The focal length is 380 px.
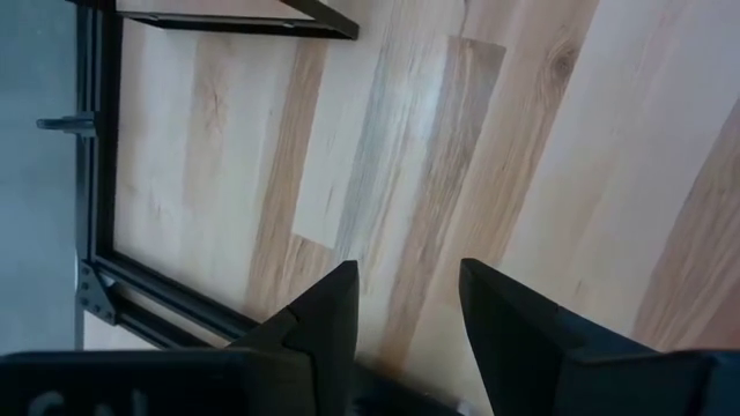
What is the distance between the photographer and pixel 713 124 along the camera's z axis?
0.704 ft

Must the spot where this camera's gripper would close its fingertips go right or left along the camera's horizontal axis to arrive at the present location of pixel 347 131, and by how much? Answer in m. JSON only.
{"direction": "left", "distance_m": 0.031}

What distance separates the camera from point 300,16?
24.8cm

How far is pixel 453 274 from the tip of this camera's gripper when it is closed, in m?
0.188

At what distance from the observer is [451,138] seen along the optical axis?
0.888 ft

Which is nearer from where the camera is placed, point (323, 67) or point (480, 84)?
point (480, 84)

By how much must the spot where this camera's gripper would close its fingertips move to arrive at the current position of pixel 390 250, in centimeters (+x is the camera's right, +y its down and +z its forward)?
(0.3, 1.2, 19.5)

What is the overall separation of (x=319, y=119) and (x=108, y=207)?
11.04 inches

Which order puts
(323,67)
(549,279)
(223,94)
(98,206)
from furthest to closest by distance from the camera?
(98,206) → (223,94) → (323,67) → (549,279)

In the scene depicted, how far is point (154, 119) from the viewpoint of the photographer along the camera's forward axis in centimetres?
37.0

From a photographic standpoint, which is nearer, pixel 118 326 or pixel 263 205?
pixel 263 205

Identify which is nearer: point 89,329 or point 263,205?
point 263,205

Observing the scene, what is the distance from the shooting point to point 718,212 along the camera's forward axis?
0.725 feet

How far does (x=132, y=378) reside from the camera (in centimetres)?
3.6

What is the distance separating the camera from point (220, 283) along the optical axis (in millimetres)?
379

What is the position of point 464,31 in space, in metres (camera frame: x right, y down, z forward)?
(0.062, -0.123, 0.254)

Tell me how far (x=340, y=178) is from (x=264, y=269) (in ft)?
0.400

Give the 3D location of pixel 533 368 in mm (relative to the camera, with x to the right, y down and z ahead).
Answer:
(29, 28, 66)

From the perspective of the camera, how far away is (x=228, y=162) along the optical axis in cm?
34.7

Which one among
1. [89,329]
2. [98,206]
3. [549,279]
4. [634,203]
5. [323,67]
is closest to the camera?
[634,203]

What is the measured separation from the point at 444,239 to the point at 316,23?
176 mm

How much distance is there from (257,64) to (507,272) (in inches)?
10.36

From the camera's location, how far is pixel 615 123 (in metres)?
0.232

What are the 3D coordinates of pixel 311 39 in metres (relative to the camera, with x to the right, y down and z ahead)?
(-0.049, -0.136, 0.295)

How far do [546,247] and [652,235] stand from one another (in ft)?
0.206

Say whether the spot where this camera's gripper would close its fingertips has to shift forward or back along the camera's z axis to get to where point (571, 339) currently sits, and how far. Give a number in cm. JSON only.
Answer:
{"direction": "back", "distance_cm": 4.8}

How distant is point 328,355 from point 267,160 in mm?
286
